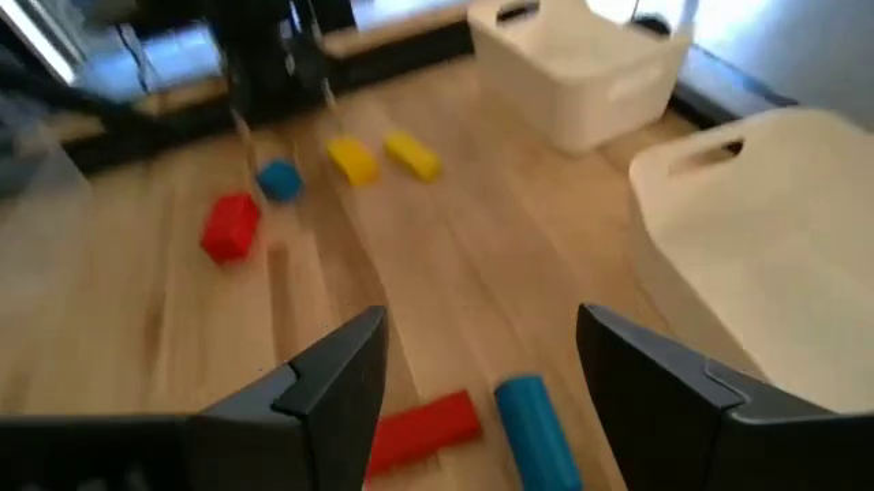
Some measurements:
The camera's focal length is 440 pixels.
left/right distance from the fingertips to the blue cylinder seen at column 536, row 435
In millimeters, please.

Right: 36 mm.

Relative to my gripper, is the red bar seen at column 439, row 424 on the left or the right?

Left.

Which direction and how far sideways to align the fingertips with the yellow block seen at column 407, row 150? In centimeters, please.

Left: 4.9 cm.

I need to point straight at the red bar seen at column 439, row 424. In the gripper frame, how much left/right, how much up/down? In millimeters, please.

Left: 15 mm, then down: 131 mm.

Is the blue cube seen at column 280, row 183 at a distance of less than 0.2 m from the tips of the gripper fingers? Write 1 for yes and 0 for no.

0

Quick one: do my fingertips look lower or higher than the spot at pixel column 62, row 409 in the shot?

Higher.

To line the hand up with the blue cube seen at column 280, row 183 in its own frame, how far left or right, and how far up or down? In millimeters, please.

Left: 166 mm, then down: 35 mm.

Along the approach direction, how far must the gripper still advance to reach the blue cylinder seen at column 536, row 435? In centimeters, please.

Roughly 8.6 cm.

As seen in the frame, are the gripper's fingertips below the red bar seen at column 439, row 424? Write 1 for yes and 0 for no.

0.

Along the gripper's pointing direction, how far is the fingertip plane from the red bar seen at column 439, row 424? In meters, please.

Roughly 0.108 m.

